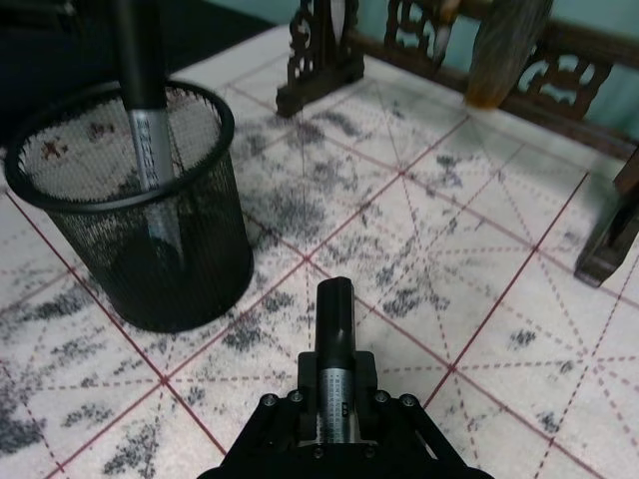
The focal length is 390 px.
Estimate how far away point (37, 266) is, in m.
0.236
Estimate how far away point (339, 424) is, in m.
0.148
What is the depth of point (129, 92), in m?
0.170
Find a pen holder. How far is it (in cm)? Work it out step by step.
Pixel: (70, 164)
Edges: (111, 84), (145, 329)
Size in the image = sqrt((145 - 111)^2 + (329 - 84)^2) = 247 px
Real size: about 12.2 cm
Depth = focal length * real size / size in the image = 390 * 12.2 / 247 = 19.3 cm
